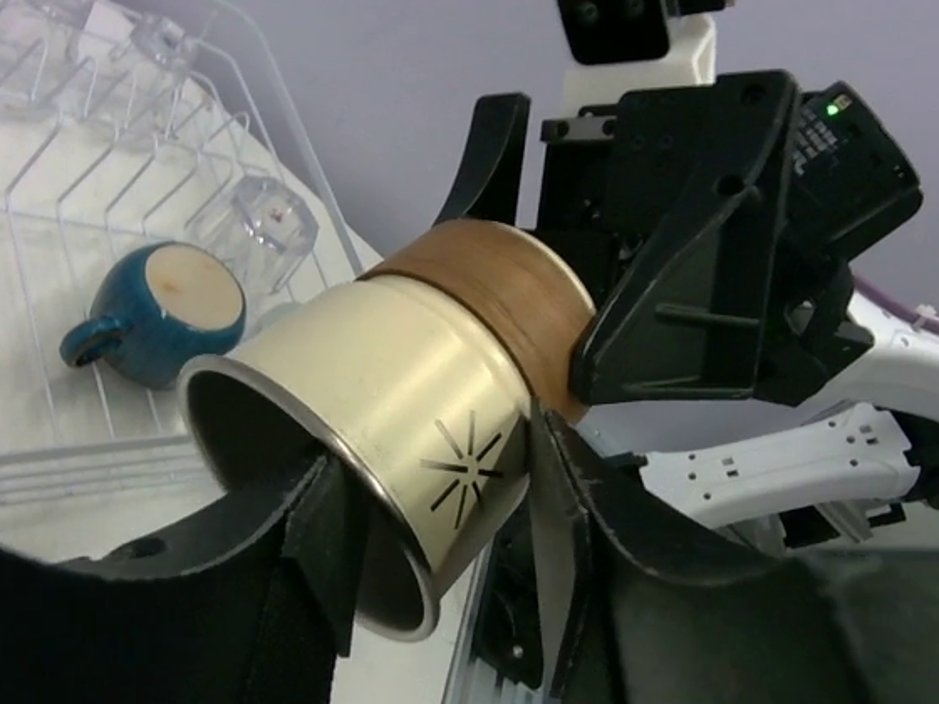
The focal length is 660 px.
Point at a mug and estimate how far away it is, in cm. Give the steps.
Position in the image: (166, 307)
Edge pixels: (126, 376), (208, 255)
Size in pixels = √((208 − 126)² + (376 − 255)²) = 146 px
Real size ≈ 8.9 cm
Depth = focal length × real size ÷ size in pixels = 660 × 8.9 ÷ 146 = 40.2 cm
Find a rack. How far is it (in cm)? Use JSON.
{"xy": [47, 195], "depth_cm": 45.6}
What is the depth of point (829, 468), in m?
0.476
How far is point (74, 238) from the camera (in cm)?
45.2
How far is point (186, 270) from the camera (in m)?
0.399
